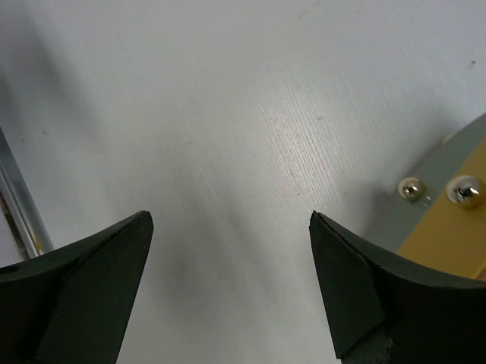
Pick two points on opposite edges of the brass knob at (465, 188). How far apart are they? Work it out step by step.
Physical size: about 2.1 cm
Edge pixels: (465, 175), (465, 208)
Apparent size = 208 - 175 = 33 px
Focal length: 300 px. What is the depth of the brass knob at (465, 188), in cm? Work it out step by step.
Depth = focal length * physical size / apparent size = 300 * 2.1 / 33 = 19.1 cm
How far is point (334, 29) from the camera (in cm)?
33.4
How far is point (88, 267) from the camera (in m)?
0.09
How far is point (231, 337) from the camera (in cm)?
34.4
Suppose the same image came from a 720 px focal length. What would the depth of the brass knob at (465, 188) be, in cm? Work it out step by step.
Depth = focal length * physical size / apparent size = 720 * 2.1 / 33 = 45.8 cm
